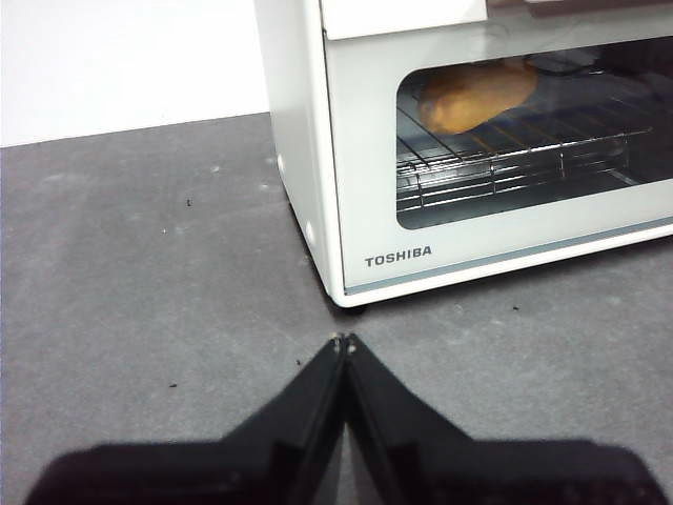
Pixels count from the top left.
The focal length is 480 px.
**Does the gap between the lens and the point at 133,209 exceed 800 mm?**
Nope

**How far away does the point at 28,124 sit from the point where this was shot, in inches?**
25.2 in

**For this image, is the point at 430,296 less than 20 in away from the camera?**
Yep

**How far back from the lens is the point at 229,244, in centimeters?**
40.1 cm

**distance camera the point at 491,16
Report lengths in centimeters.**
21.3 cm

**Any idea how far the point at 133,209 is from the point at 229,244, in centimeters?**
13.3 cm

